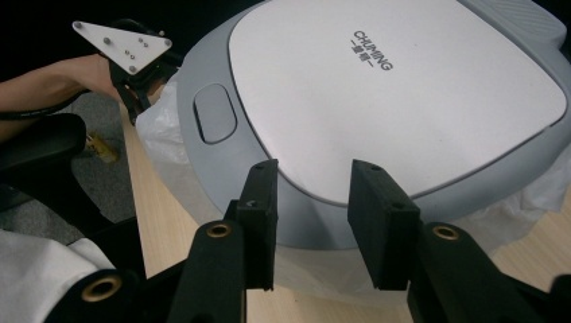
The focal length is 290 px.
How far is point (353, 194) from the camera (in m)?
0.094
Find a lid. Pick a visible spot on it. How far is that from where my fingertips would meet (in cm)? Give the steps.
Where the fingertips would meet: at (308, 178), depth ~ 11.2 cm
Lid: at (383, 82), depth ~ 15.3 cm
Forward = object depth - fingertip depth = 15.3 - 11.2 = 4.1 cm
Right of the fingertips ~ 4.2 cm
Down from the fingertips ~ -4.8 cm
Distance = sqrt(forward**2 + right**2 + down**2) = sqrt(4.1**2 + 4.2**2 + (-4.8)**2) = 7.6 cm
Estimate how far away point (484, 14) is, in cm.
17.0
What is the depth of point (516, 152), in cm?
12.9
